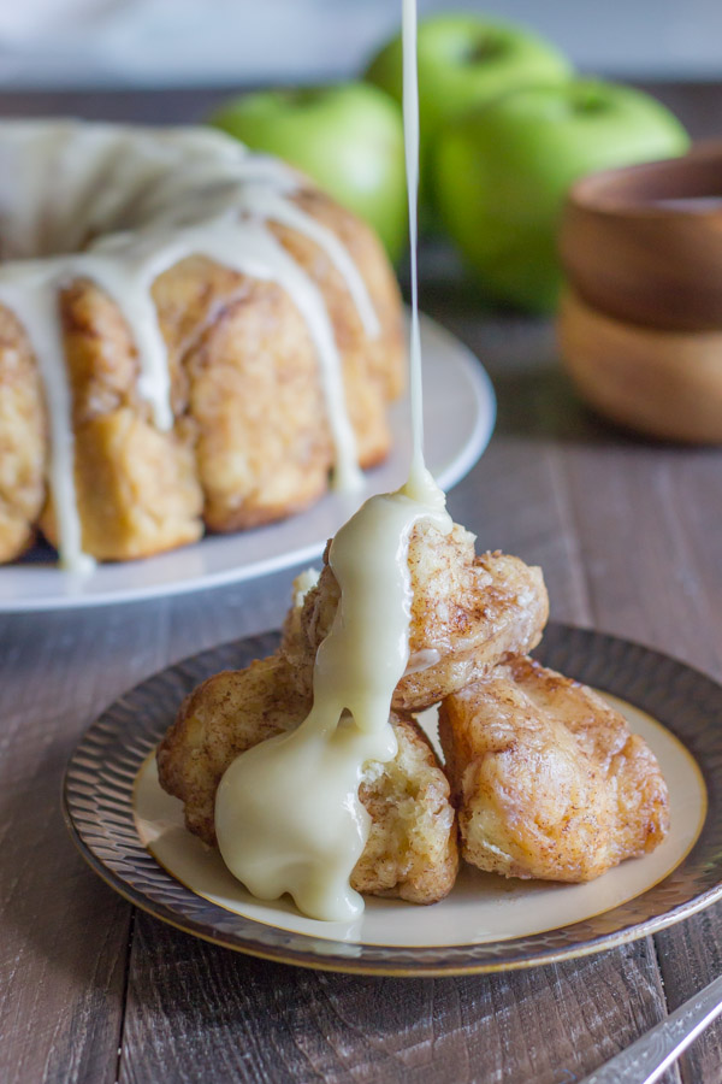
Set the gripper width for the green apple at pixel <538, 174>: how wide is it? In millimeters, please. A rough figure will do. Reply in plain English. About 74 mm across.
